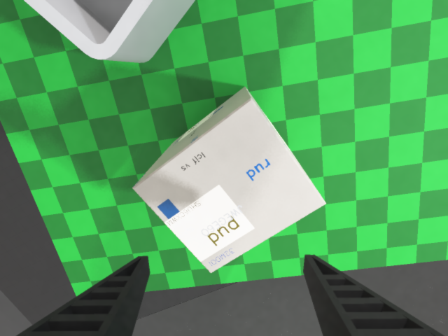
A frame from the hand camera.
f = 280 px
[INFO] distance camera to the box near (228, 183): 133 mm
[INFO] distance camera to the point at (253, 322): 1135 mm
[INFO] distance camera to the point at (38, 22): 203 mm
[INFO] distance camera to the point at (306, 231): 250 mm
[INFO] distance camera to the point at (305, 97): 212 mm
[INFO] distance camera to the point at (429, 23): 192 mm
